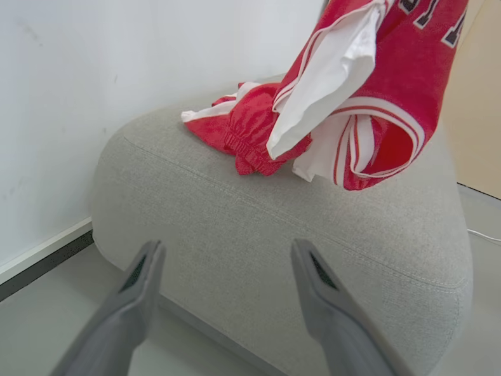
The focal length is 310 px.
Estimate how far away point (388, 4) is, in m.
0.223
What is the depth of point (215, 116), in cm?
42.5
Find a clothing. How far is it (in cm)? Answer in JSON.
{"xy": [367, 73], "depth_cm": 21.0}
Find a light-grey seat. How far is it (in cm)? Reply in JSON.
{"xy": [173, 195], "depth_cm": 41.7}
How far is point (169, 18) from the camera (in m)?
0.623
